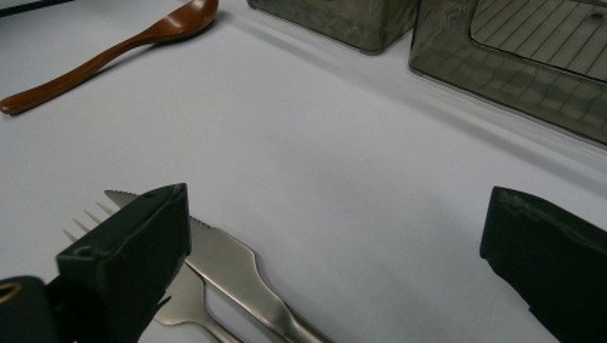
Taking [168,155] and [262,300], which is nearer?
[262,300]

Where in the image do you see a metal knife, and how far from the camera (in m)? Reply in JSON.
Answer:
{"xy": [236, 266], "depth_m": 0.133}

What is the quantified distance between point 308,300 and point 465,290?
61 mm

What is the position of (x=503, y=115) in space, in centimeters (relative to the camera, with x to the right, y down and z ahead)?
(11.3, -3.2, 17.4)

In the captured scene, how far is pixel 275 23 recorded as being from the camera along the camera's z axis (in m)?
0.259

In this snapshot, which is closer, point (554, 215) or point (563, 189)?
point (554, 215)

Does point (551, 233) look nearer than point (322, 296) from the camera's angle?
Yes

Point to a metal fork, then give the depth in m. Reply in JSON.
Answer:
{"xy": [178, 296], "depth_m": 0.128}

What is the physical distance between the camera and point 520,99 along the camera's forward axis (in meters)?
0.169

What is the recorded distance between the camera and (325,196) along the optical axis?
152mm

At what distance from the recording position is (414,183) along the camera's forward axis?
152 millimetres

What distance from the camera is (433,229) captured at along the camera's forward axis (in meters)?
0.136

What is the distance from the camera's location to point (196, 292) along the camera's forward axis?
128 millimetres

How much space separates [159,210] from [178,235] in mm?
11

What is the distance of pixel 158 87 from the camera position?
0.223m

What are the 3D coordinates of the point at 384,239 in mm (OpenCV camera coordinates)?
(35, 30, 136)

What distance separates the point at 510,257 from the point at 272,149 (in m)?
0.124

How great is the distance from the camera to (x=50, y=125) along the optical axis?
0.689ft

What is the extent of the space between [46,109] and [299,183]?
20.0cm
